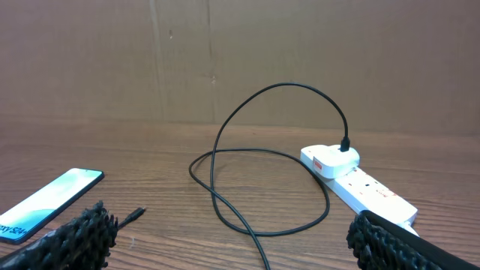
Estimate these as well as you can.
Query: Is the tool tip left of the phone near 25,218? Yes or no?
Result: No.
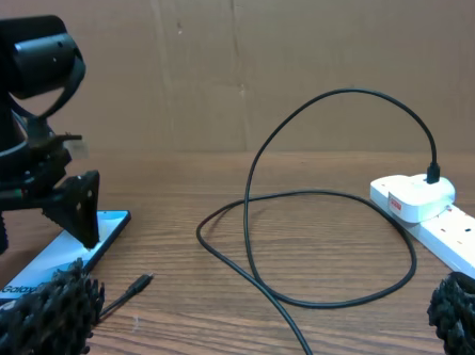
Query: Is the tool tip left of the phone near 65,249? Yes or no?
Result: No.
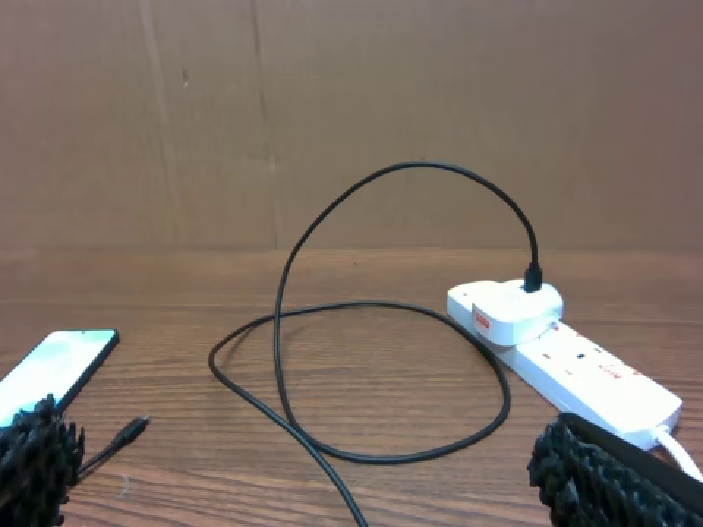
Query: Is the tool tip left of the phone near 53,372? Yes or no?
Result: No.
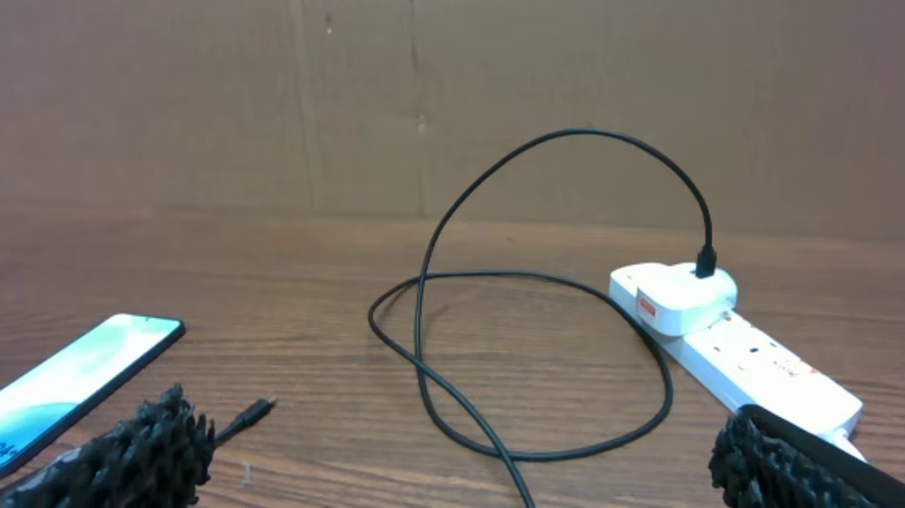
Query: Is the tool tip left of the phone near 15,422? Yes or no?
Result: No.
